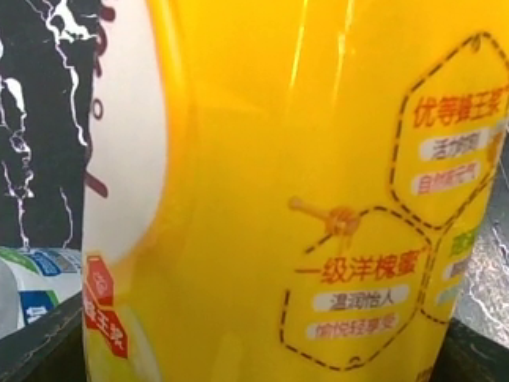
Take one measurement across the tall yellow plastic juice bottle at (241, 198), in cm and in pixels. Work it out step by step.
Actual size ≈ 5.4 cm
Endpoints: (86, 183), (481, 223)
Size in pixels = √((481 - 86)² + (223 - 183)²) = 397 px
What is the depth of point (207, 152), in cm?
7.2
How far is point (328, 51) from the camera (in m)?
0.066
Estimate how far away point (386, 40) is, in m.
0.066
